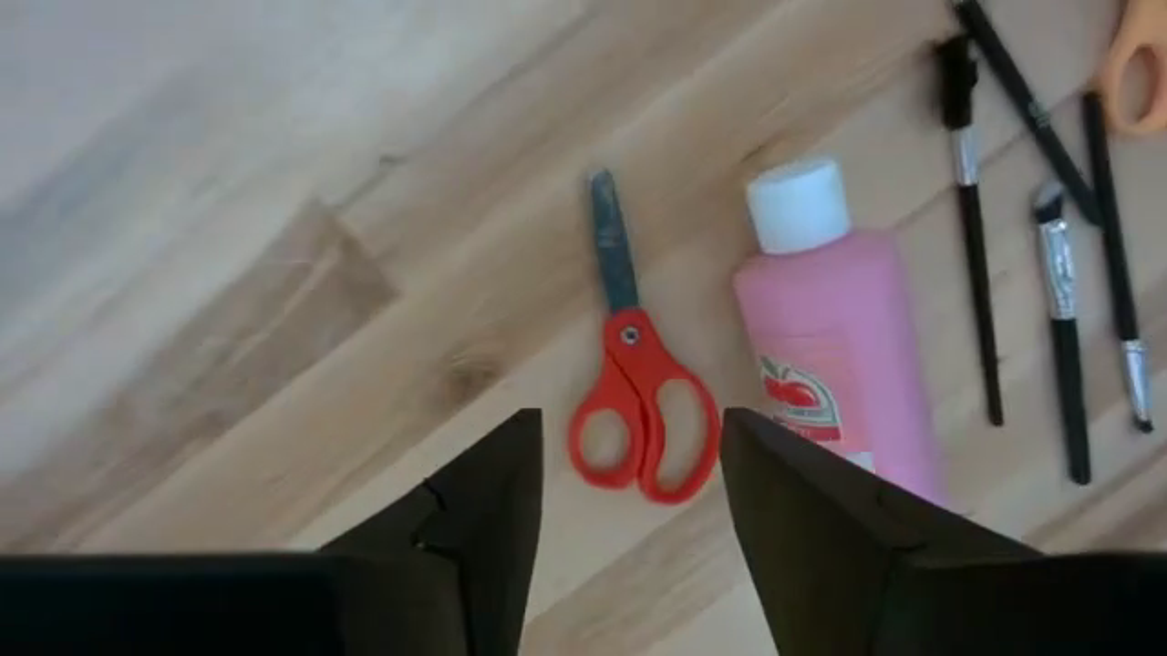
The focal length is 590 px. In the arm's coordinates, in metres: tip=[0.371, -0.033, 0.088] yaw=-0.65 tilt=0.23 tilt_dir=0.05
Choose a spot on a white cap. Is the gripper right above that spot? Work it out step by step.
White cap: at (795, 192)
Where the gripper would land: (567, 333)
Error right in the picture ~ 0.063 m
Error up in the picture ~ 0.046 m
Picture right, in the arm's axes = (cos(yaw), sin(yaw)) = (cos(-0.65), sin(-0.65)) = (0.796, -0.605)
Picture up, in the arm's axes = (-sin(yaw), cos(yaw)) = (0.605, 0.796)
Move = error right * picture right + error up * picture up = 0.063 * (0.796, -0.605) + 0.046 * (0.605, 0.796) = (0.078, -0.001) m
Target = tip + move = (0.371, -0.033) + (0.078, -0.001) = (0.449, -0.034) m
Distance to move = sqrt(0.078**2 + (-0.001)**2) = 0.078 m
Lined up (within 0.02 m)? 0.078 >= 0.02, so no
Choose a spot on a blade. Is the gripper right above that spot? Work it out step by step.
Blade: at (617, 274)
Where the gripper would land: (567, 333)
Error right in the picture ~ 0.017 m
Error up in the picture ~ 0.021 m
Picture right, in the arm's axes = (cos(yaw), sin(yaw)) = (cos(-0.65), sin(-0.65)) = (0.796, -0.605)
Picture up, in the arm's axes = (-sin(yaw), cos(yaw)) = (0.605, 0.796)
Move = error right * picture right + error up * picture up = 0.017 * (0.796, -0.605) + 0.021 * (0.605, 0.796) = (0.026, 0.006) m
Target = tip + move = (0.371, -0.033) + (0.026, 0.006) = (0.397, -0.027) m
Distance to move = sqrt(0.026**2 + 0.006**2) = 0.027 m
Lined up (within 0.02 m)? 0.027 >= 0.02, so no
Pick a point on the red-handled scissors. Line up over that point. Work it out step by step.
Red-handled scissors: at (639, 367)
Where the gripper would land: (567, 333)
Error right in the picture ~ 0.025 m
Error up in the picture ~ -0.013 m
Picture right, in the arm's axes = (cos(yaw), sin(yaw)) = (cos(-0.65), sin(-0.65)) = (0.796, -0.605)
Picture up, in the arm's axes = (-sin(yaw), cos(yaw)) = (0.605, 0.796)
Move = error right * picture right + error up * picture up = 0.025 * (0.796, -0.605) + (-0.013) * (0.605, 0.796) = (0.012, -0.025) m
Target = tip + move = (0.371, -0.033) + (0.012, -0.025) = (0.383, -0.058) m
Distance to move = sqrt(0.012**2 + (-0.025)**2) = 0.028 m
Already lined up (within 0.02 m)? 0.028 >= 0.02, so no
